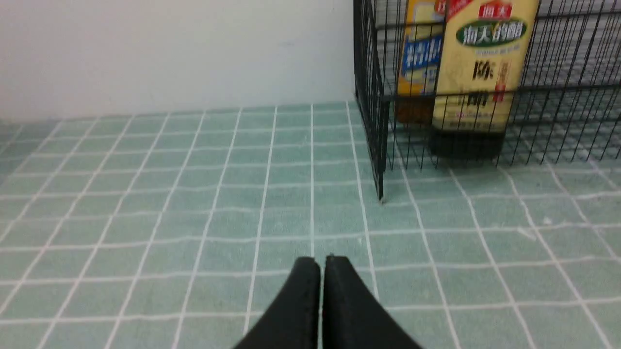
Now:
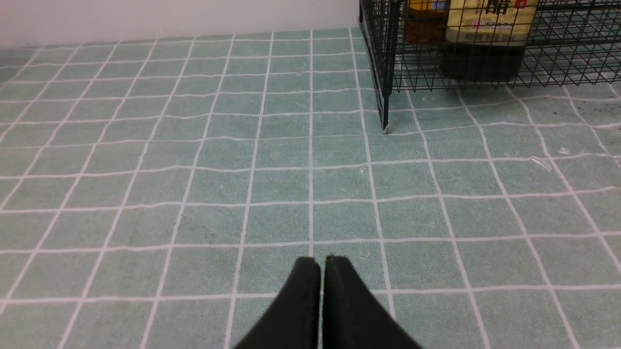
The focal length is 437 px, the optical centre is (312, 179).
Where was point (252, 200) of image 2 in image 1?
[258, 269]
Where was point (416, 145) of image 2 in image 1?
[410, 216]
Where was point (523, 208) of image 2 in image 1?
[510, 275]
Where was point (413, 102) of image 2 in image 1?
[406, 174]
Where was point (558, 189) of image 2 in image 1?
[542, 258]
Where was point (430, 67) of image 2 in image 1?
[420, 139]
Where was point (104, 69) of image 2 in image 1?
[120, 142]
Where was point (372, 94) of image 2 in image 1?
[368, 166]
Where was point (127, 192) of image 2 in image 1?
[142, 262]
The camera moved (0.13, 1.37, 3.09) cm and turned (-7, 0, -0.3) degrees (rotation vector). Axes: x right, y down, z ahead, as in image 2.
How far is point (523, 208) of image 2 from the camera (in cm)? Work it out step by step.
In image 1: (510, 275)
Lens distortion: small
Corrected for the turn = (510, 275) rotated by (7, 0, 0.3) degrees = (506, 221)
Shift in x = 506 - 523 = -17 px
Pixels from centre = 506 - 312 = 194 px
Depth = (focal length * move right - pixels from centre * move ahead) / shift = (437 * 0.13 - 194 * 3.09) / (-17) = (56.81 - 599.46) / (-17) = -542.65 / (-17) = 31.9 cm
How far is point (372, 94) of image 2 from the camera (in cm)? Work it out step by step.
In image 1: (368, 166)
Lens distortion: small
Corrected for the turn = (368, 166) rotated by (7, 0, 0.3) degrees = (369, 112)
Shift in y = 112 - 94 = 18 px
Pixels from centre = 112 - 179 = -67 px
Depth = (focal length * move down - pixels from centre * move ahead) / shift = (437 * 1.37 - (-67) * 3.09) / 18 = (598.69 - (-207.03)) / 18 = 805.72 / 18 = 44.8 cm
